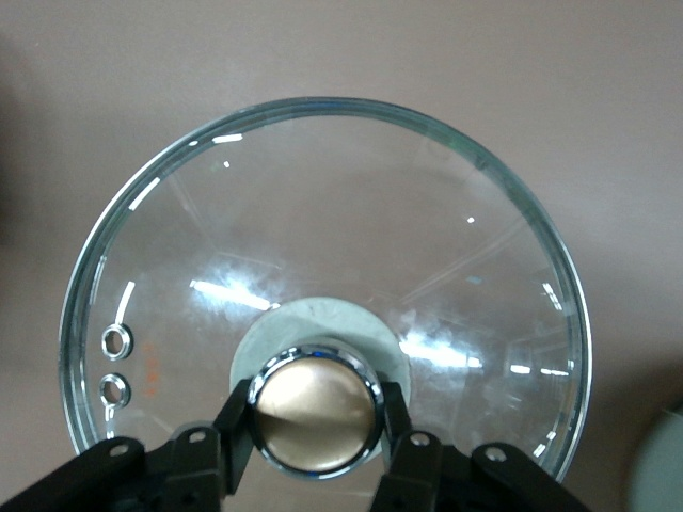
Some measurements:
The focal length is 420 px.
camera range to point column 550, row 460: 7.7 inches
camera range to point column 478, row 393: 10.3 inches
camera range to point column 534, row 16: 12.5 inches
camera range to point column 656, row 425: 14.6 inches
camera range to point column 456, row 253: 11.7 inches
